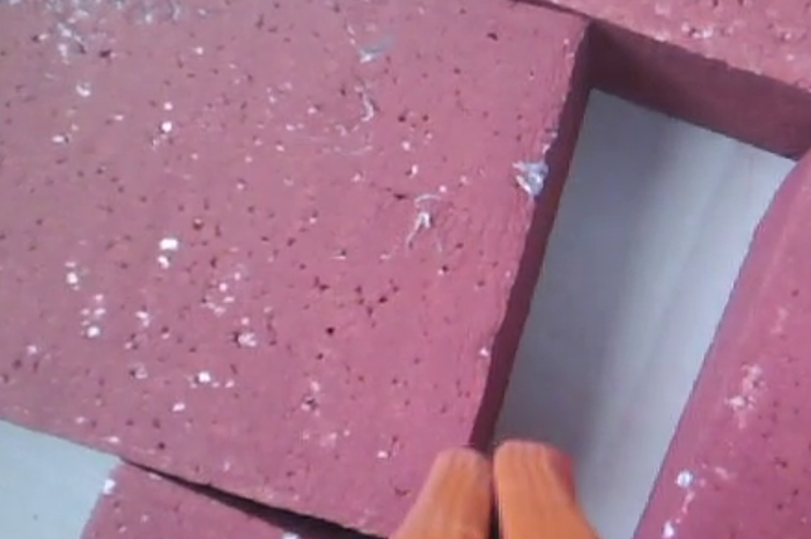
fingertips to the brick at (231, 229) along approach axis (centimeters):
8.8
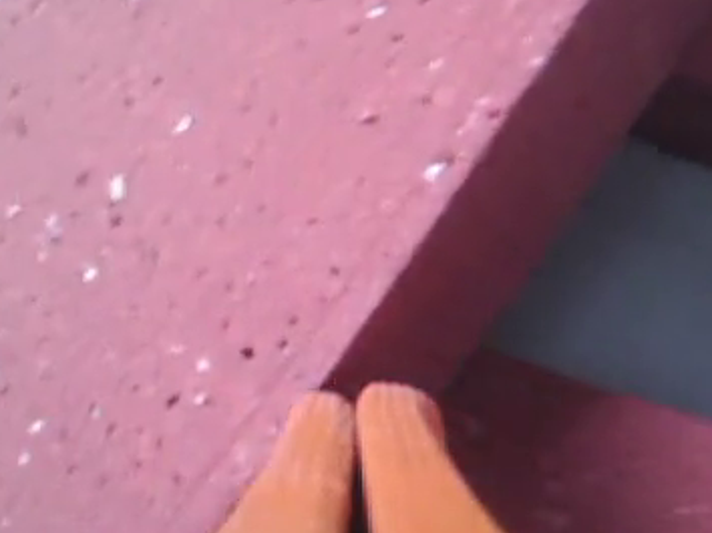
fingertips to the brick at (236, 131) along approach axis (centimeters):
3.8
